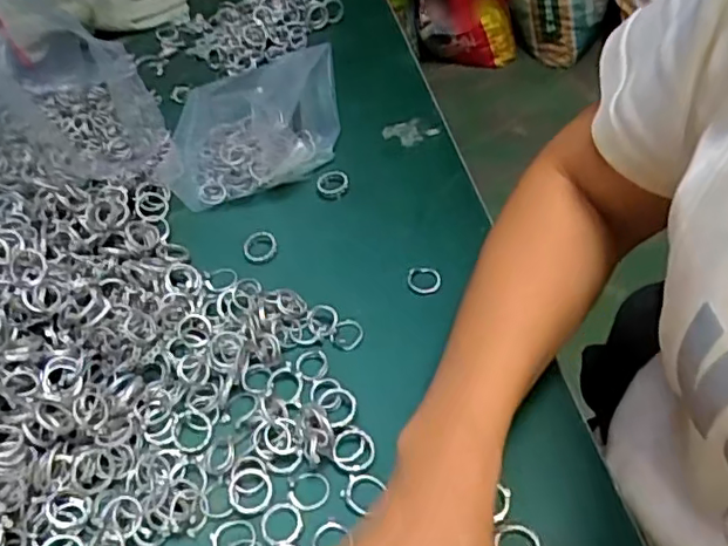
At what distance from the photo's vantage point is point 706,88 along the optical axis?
0.913ft

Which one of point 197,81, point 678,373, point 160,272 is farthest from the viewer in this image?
point 197,81

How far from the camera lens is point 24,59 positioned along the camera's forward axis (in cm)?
64.1

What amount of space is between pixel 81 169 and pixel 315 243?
204 mm

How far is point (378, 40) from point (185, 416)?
41.0 centimetres

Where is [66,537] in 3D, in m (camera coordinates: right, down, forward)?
(-0.156, 0.139, 0.357)

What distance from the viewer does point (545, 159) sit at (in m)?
0.38

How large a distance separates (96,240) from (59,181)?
9.4 centimetres

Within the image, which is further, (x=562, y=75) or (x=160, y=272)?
(x=562, y=75)

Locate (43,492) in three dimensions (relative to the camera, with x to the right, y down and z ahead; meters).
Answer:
(-0.171, 0.118, 0.365)

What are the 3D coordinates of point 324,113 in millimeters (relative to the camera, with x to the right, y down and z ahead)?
(-32, -128, 544)

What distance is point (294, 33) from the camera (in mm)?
661

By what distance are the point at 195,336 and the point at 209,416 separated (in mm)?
58

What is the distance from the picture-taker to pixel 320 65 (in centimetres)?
52.2

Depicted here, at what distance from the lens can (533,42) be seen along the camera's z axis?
192.1cm

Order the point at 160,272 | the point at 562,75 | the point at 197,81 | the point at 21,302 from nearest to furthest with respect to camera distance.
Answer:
the point at 21,302
the point at 160,272
the point at 197,81
the point at 562,75

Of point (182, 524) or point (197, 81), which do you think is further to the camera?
point (197, 81)

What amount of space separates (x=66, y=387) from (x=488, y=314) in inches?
9.70

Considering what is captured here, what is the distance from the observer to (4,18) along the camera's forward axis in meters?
0.64

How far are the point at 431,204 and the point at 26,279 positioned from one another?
0.28 meters

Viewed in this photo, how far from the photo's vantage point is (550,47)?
1924mm

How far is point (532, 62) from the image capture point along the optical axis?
191.5 cm
